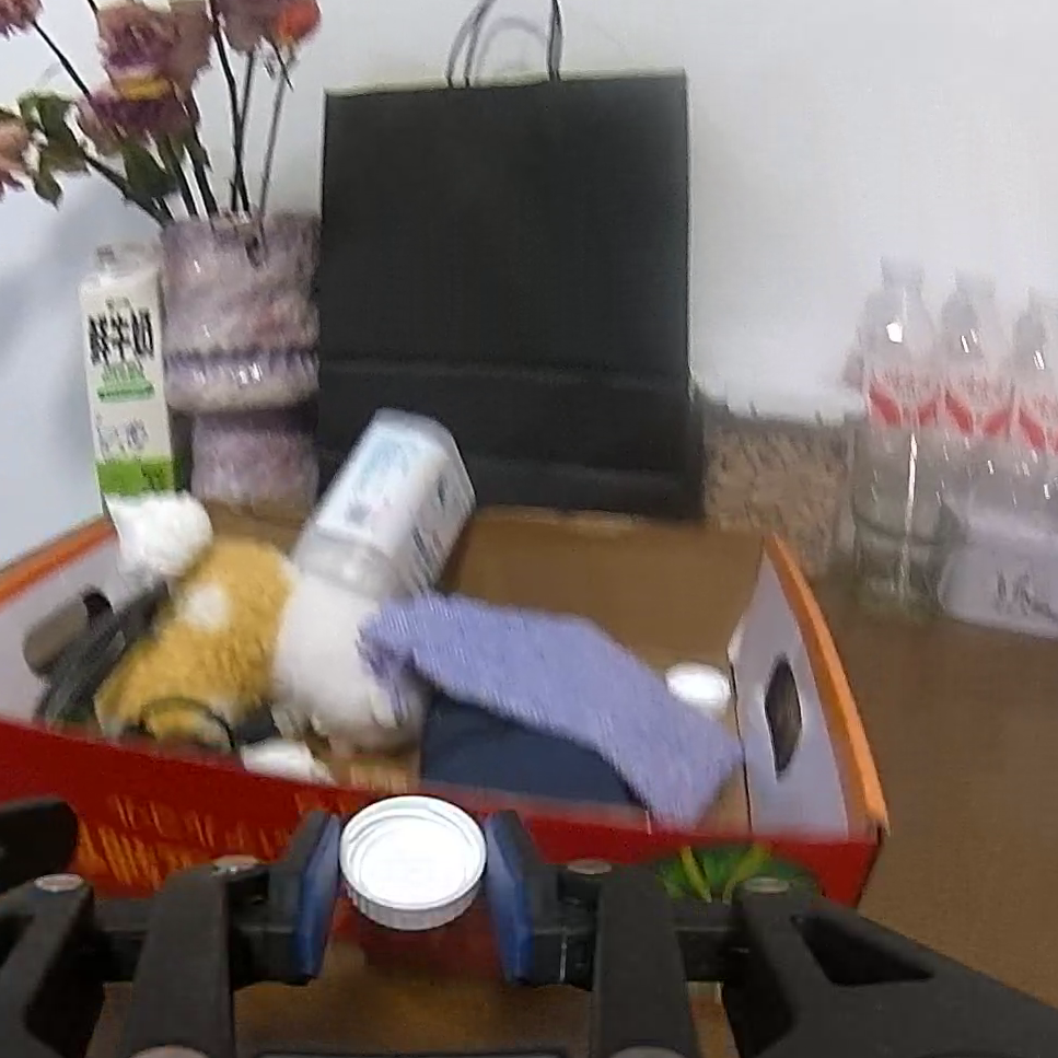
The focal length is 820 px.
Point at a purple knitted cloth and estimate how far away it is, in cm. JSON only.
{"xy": [541, 670], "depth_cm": 29.4}
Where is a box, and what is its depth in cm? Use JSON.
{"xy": [790, 807], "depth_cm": 23.7}
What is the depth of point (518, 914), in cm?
9.8
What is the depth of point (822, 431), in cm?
45.8
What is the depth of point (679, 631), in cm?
39.1
